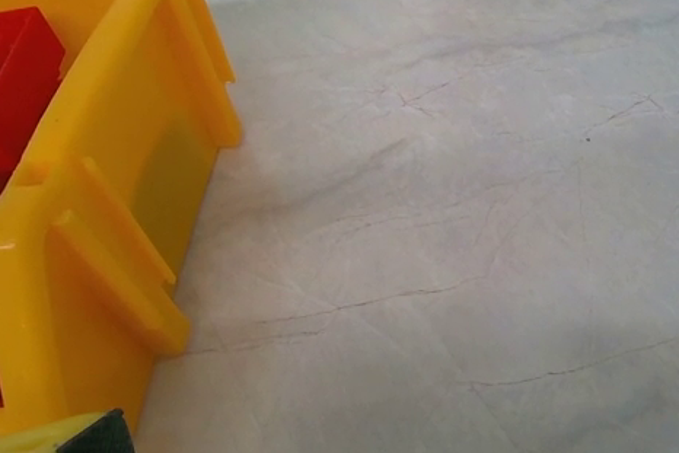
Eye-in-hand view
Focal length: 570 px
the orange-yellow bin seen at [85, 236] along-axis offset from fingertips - 4.0 centimetres
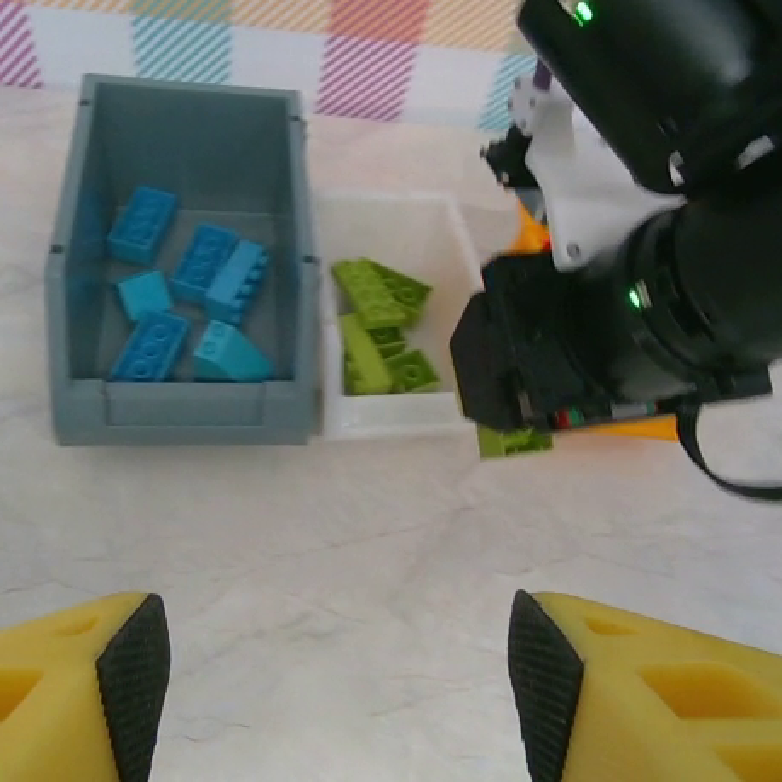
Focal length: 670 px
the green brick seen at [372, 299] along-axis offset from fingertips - 39.6 centimetres
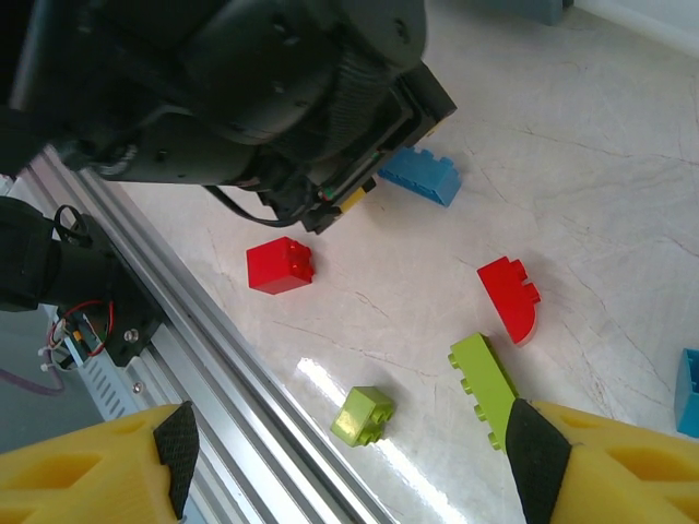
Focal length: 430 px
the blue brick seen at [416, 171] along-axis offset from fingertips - 21.8 centimetres
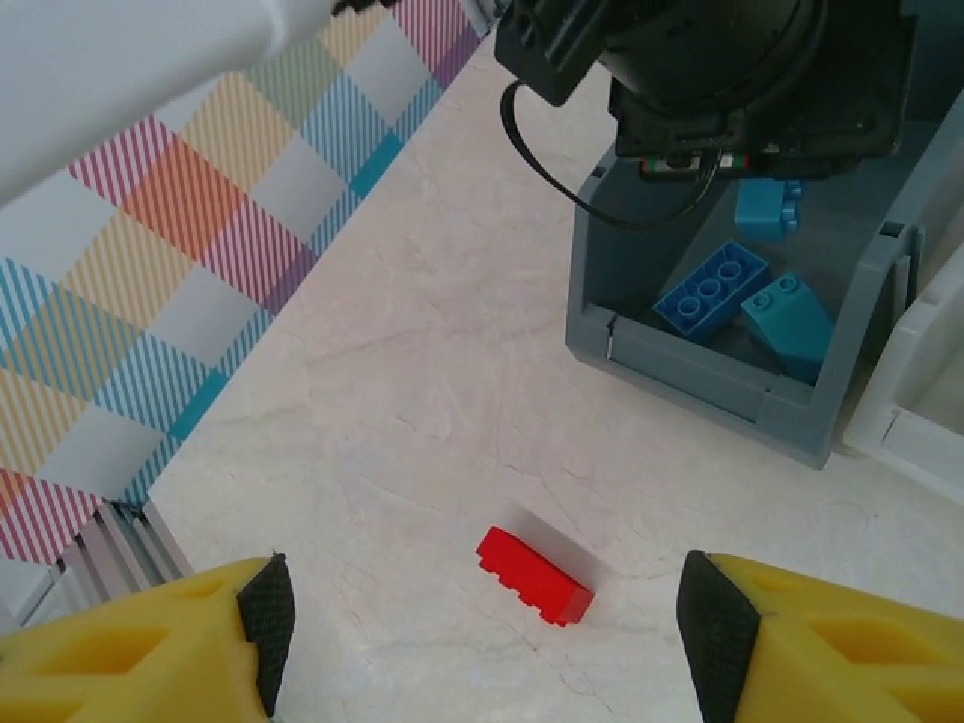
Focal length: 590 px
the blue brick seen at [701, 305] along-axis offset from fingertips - 26.4 centimetres
